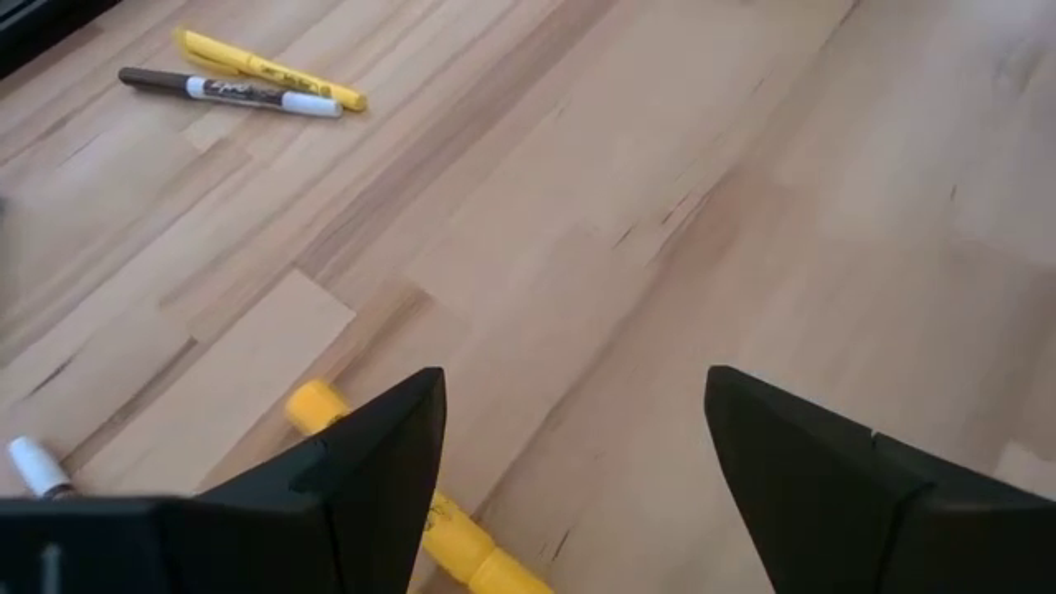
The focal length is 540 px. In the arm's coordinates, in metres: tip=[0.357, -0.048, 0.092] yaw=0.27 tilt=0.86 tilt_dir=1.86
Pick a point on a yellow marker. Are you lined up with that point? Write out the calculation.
Yellow marker: at (457, 542)
Going straight down, the gripper lands at: (566, 487)
Gap right in the image ≈ -0.037 m
Gap up in the image ≈ -0.020 m
Image right, in the arm's axes = (cos(yaw), sin(yaw)) = (cos(0.27), sin(0.27)) = (0.964, 0.267)
Image up, in the arm's axes = (-sin(yaw), cos(yaw)) = (-0.267, 0.964)
Move = gap right * image right + gap up * image up = -0.037 * (0.964, 0.267) + (-0.020) * (-0.267, 0.964) = (-0.030, -0.029) m
Target = tip + move = (0.357, -0.048) + (-0.030, -0.029) = (0.327, -0.077) m
Length of the move = sqrt((-0.030)^2 + (-0.029)^2) = 0.042 m
Lined up (within 0.02 m)? 0.042 >= 0.02, so no
